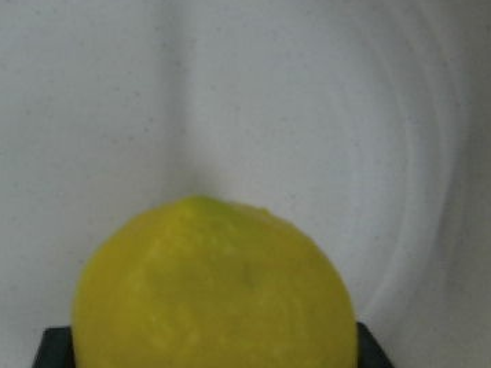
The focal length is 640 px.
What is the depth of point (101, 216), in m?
0.176
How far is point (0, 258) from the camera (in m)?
0.177
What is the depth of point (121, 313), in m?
0.128
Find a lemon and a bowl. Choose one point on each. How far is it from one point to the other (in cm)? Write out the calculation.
Lemon: at (215, 335), depth ≈ 12.2 cm
Bowl: at (92, 10), depth ≈ 16.2 cm
Difference across the image ≈ 7.4 cm
Depth difference = 16.2 - 12.2 = 4.0 cm
Distance = sqrt(difference across the image^2 + depth difference^2) = sqrt(7.4^2 + 4.0^2) = 8.4 cm
